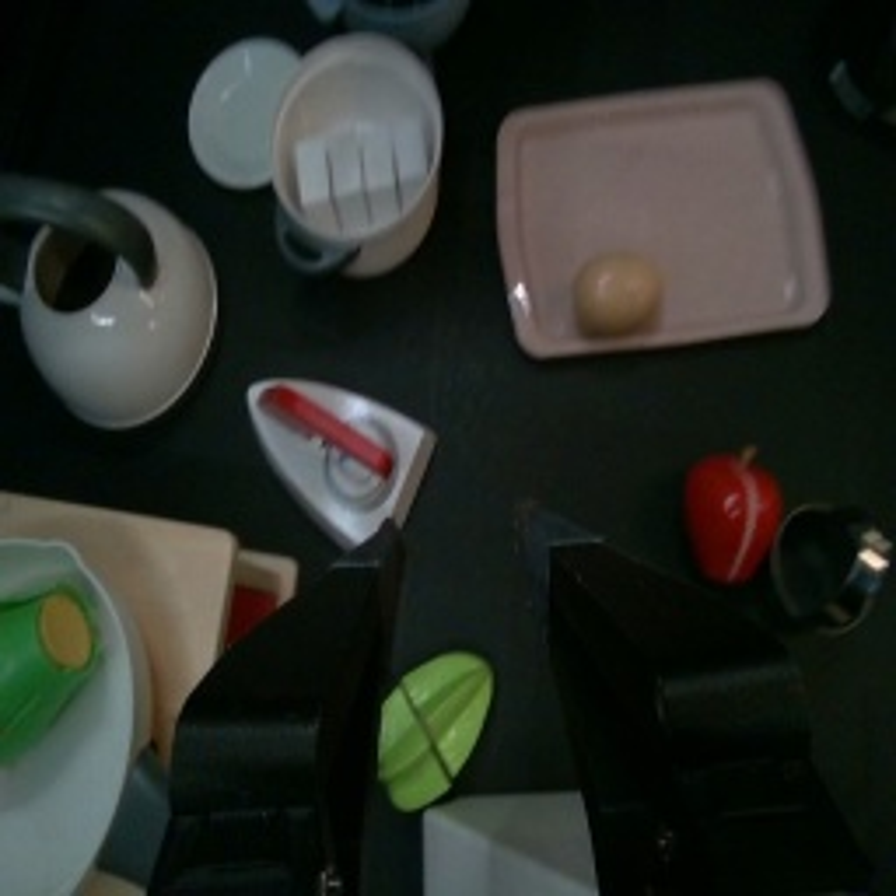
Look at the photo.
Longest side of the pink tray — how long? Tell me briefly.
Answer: I make the pink tray about 239 millimetres.
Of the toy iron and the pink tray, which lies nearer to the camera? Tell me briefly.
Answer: I'd say the toy iron.
